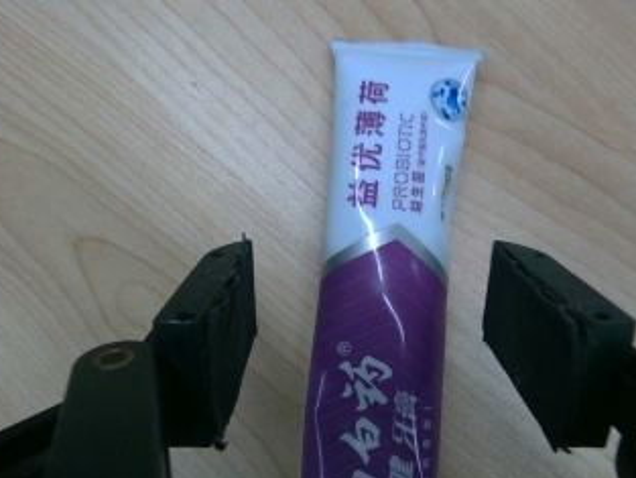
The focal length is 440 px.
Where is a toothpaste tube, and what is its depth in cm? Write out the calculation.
Location: (403, 82)
Edge pixels: (325, 262), (445, 271)
Size in the image = √((445 - 325)² + (271 - 262)²) = 120 px
Physical size ≈ 3.2 cm
Distance from the camera = focal length × physical size / size in the image = 440 × 3.2 / 120 = 11.7 cm
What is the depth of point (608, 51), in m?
0.145
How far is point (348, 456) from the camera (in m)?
0.105
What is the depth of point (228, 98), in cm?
13.8
